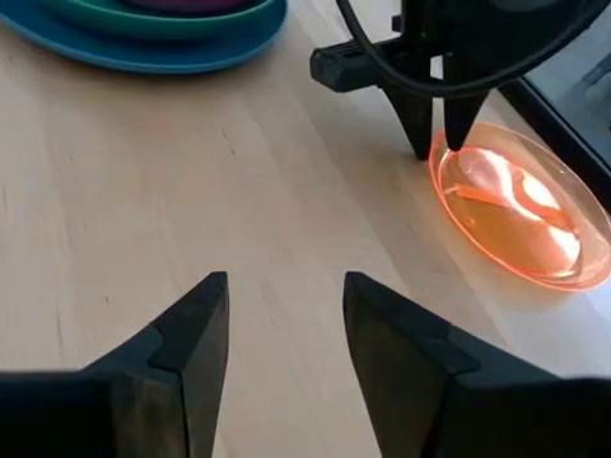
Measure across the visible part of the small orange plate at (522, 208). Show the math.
True span ~ 16.2 cm
Opposite edges: (439, 133), (605, 280)
Apparent span = sqrt((605 - 439)**2 + (280 - 133)**2) = 222 px
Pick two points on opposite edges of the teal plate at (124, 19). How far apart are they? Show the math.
True span ~ 13.5 cm
Opposite edges: (68, 20), (256, 20)
Apparent span = 256 - 68 = 188 px
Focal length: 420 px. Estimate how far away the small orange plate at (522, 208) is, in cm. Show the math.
Depth = focal length * true span / apparent span = 420 * 16.2 / 222 = 30.6 cm
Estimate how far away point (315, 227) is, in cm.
26.0
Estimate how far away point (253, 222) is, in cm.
25.1
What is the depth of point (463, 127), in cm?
31.3
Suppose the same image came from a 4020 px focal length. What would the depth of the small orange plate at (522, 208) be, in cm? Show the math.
Depth = focal length * true span / apparent span = 4020 * 16.2 / 222 = 293.4 cm
